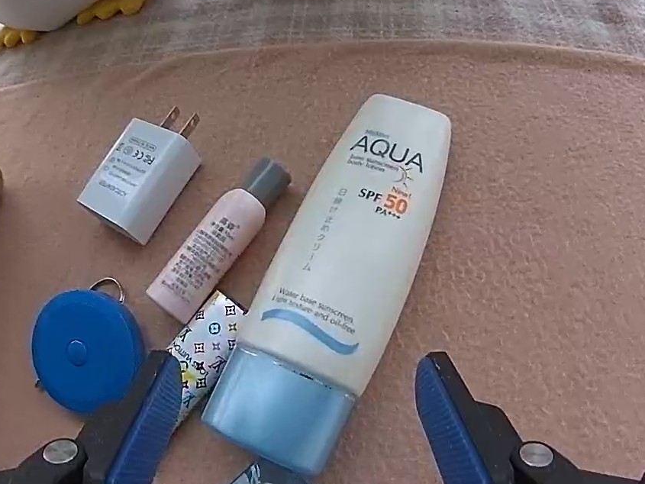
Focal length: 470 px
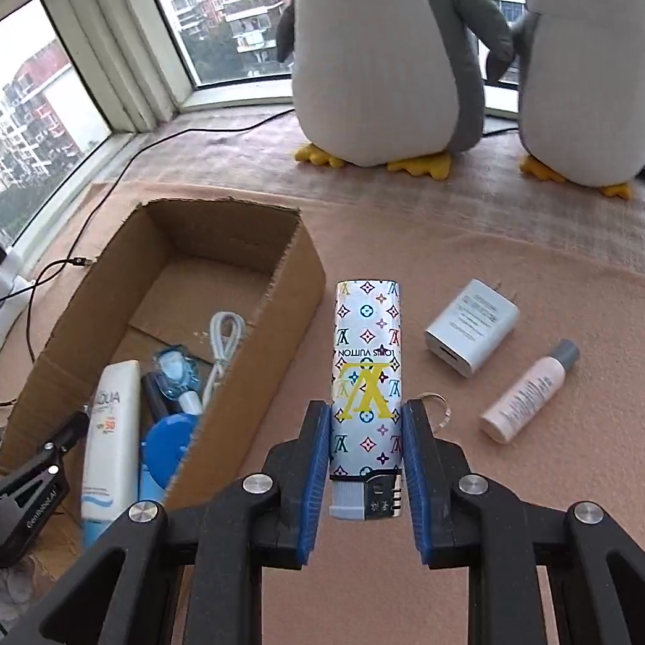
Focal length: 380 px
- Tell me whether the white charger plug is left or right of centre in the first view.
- Left.
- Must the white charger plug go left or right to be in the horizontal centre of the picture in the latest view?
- Left.
